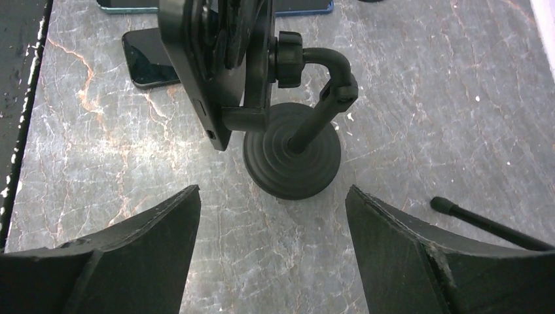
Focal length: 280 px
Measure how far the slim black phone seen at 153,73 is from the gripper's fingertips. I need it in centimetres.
23.9 centimetres
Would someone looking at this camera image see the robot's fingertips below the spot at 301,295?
no
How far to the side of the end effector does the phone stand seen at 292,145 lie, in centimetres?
1.9 centimetres right
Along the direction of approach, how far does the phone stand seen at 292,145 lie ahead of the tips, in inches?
4.8 inches
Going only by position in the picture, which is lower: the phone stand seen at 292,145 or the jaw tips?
the jaw tips
